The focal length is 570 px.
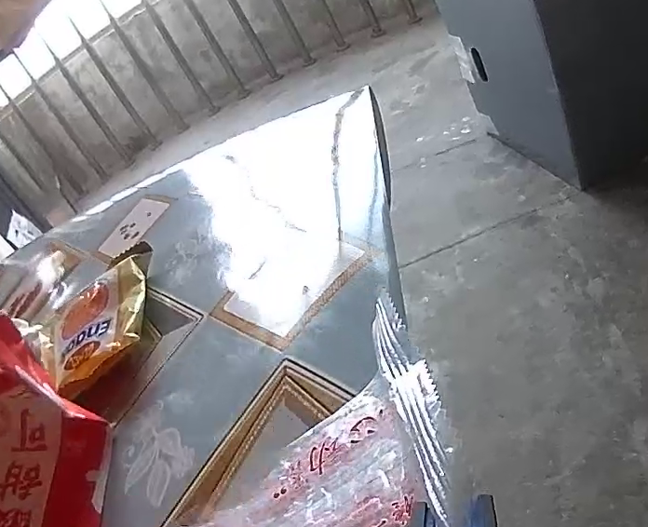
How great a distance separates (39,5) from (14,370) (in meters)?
2.024

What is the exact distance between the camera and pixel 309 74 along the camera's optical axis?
7.097 feet

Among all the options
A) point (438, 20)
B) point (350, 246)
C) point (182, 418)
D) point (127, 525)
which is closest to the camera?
point (127, 525)

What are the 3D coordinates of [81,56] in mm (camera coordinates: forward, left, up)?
(2176, 1048, 904)

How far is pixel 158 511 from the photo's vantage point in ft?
0.677

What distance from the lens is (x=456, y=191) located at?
111.5cm

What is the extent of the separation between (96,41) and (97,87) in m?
0.206

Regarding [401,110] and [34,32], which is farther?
[34,32]

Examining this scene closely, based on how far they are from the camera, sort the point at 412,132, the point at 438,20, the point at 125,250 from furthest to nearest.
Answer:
the point at 438,20 → the point at 412,132 → the point at 125,250

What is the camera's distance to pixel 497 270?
0.902 metres

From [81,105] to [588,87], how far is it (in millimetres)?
2135

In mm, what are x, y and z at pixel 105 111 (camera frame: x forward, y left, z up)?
(2344, 971, 692)

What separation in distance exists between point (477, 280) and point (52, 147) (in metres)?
2.211

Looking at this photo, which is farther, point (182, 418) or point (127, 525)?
point (182, 418)

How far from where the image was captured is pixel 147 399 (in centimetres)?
26.2

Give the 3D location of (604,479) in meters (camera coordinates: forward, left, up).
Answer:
(0.569, -0.321, -0.243)

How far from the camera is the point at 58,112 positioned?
2312 millimetres

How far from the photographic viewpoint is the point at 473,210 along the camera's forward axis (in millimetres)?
1043

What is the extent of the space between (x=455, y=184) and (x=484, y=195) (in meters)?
0.084

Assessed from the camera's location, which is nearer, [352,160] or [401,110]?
[352,160]

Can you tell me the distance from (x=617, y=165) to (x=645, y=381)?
46.2 centimetres

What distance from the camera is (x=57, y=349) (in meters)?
0.322

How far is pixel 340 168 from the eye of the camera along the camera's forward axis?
0.332 m
